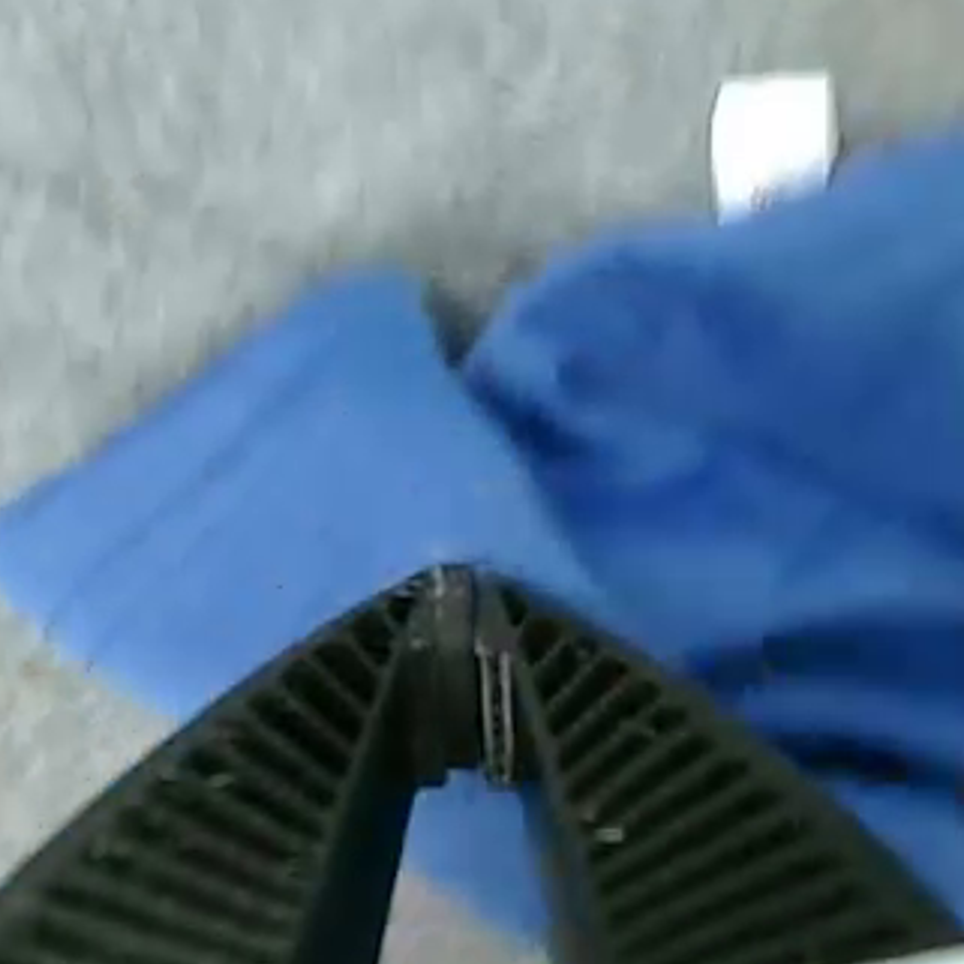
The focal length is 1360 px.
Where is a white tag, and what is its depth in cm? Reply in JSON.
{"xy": [773, 124], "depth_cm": 16.2}
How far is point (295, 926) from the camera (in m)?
0.087
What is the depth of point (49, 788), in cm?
20.0
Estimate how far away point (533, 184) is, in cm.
16.5
